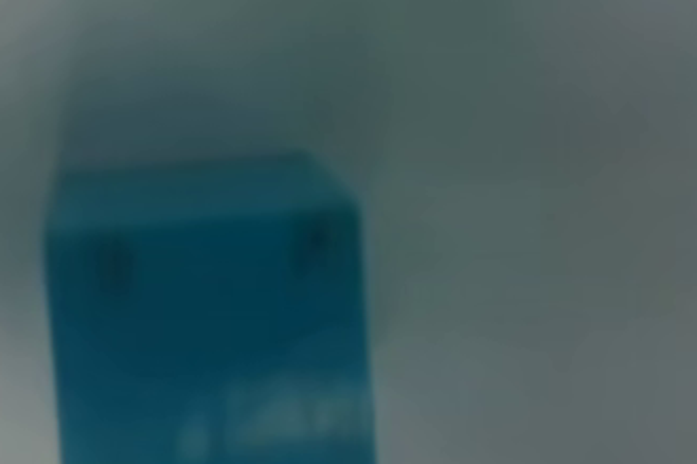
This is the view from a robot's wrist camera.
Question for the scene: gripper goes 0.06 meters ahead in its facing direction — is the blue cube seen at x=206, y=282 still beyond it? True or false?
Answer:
false
